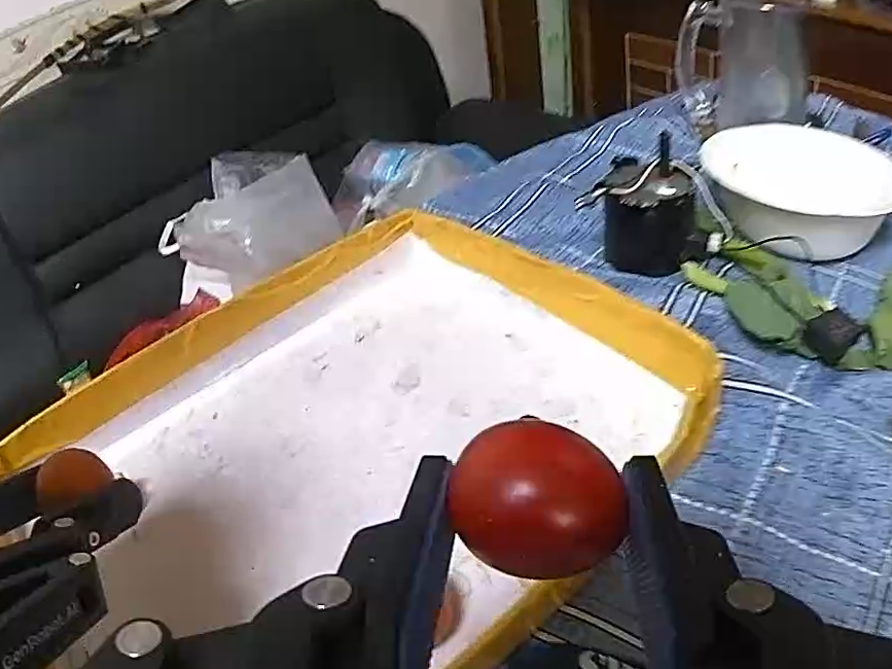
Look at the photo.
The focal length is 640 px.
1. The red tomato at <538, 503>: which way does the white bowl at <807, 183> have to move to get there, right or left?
left
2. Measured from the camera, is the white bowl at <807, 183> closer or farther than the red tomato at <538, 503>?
farther
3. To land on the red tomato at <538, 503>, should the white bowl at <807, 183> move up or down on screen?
down
